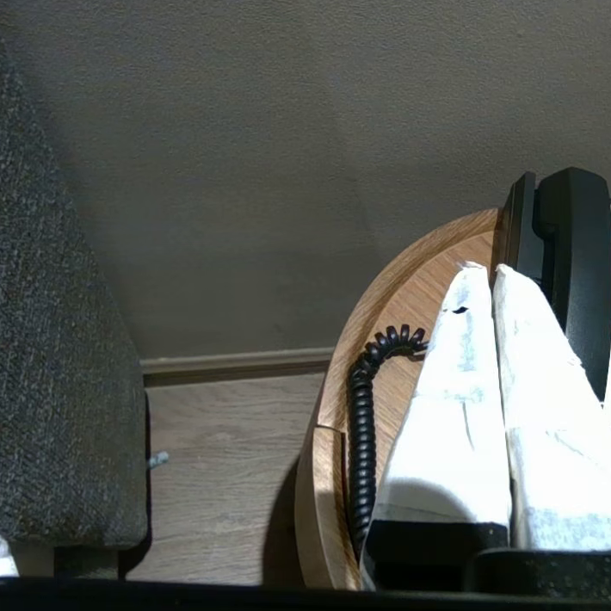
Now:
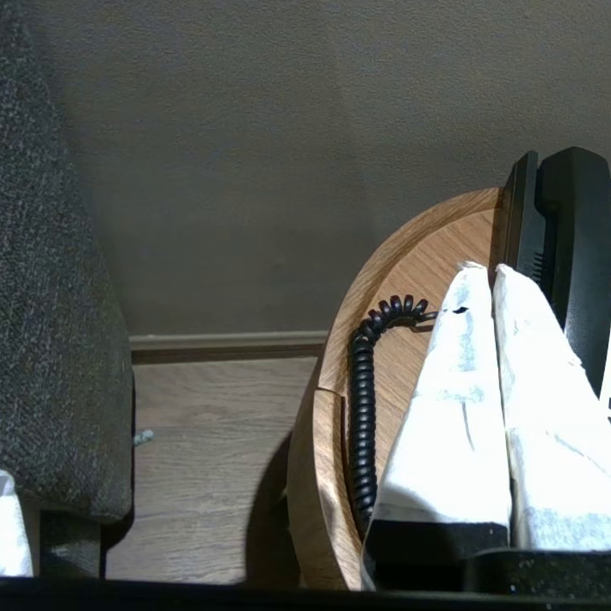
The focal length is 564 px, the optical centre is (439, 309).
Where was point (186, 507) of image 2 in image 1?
[202, 527]
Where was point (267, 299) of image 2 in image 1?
[275, 319]
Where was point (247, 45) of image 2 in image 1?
[238, 79]
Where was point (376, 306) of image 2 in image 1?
[373, 338]
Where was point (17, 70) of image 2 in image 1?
[9, 121]
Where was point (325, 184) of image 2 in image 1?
[326, 208]
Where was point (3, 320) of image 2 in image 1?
[0, 373]
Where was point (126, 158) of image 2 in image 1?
[126, 193]
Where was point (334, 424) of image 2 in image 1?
[334, 462]
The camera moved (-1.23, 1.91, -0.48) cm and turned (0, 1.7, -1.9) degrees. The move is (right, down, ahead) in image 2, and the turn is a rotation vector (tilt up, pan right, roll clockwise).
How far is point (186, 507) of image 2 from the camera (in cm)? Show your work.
Match in image 1: (202, 527)
Lens distortion: small
Corrected for the turn = (202, 527) rotated by (0, -1.7, 1.9) degrees = (175, 522)
Disparity in y = 522 - 507 = 15 px
Pixels from centre = 522 - 309 = 213 px
Depth = (focal length · move down - pixels from centre · move ahead) / disparity = (564 · 1.91 - 213 · (-0.48)) / 15 = (1077.24 - (-102.24)) / 15 = 1179.48 / 15 = 78.6 cm
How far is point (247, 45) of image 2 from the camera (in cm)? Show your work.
Match in image 1: (238, 79)
Lens distortion: small
Corrected for the turn = (238, 79) rotated by (0, -1.7, 1.9) degrees = (227, 70)
Disparity in y = 70 - 45 = 25 px
Pixels from centre = 70 - 309 = -239 px
Depth = (focal length · move down - pixels from centre · move ahead) / disparity = (564 · 1.91 - (-239) · (-0.48)) / 25 = (1077.24 - 114.72) / 25 = 962.52 / 25 = 38.5 cm
